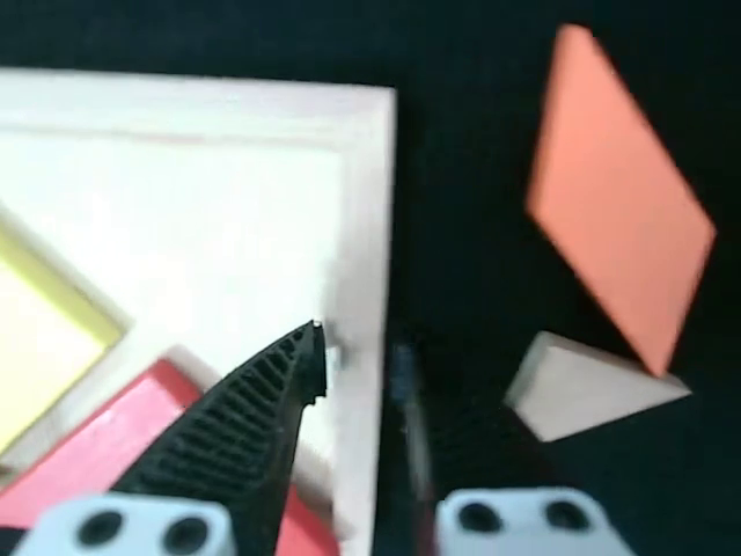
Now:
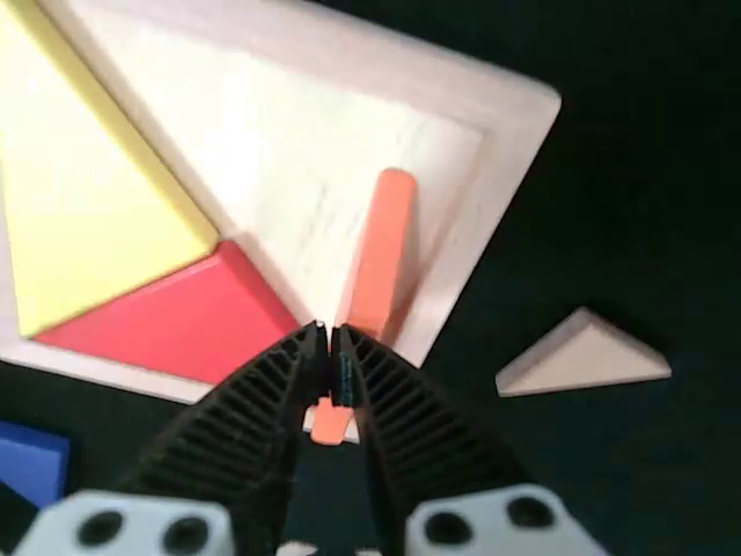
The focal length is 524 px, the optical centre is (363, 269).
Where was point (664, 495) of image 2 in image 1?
out of view
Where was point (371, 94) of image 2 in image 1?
[217, 152]
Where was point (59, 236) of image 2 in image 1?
out of view
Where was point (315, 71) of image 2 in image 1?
[157, 144]
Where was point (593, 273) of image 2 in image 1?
[538, 291]
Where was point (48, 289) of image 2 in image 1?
out of view
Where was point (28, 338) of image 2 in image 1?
out of view
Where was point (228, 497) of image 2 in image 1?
on the gripper
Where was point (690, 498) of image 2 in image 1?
out of view
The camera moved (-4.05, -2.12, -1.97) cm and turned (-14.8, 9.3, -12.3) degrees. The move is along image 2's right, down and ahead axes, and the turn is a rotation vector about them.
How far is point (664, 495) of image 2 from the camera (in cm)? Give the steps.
Same point in image 1: out of view, so can't triangulate
Depth ≈ 20.1 cm
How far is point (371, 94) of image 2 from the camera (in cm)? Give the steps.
Same point in image 1: (217, 152)
Lens distortion: small
Without the rotation = (217, 152) rotated by (14.8, -9.3, 12.3) degrees = (148, -60)
Disparity in x = 148 - 371 = -223 px
Pixels from centre = 148 - 363 = -215 px
Depth = (focal length * move right - pixels from centre * move ahead) / disparity = (524 * (-4.05) - (-215) * (-1.97)) / (-223) = (-2122.2 - 423.55) / (-223) = -2545.75 / (-223) = 11.4 cm
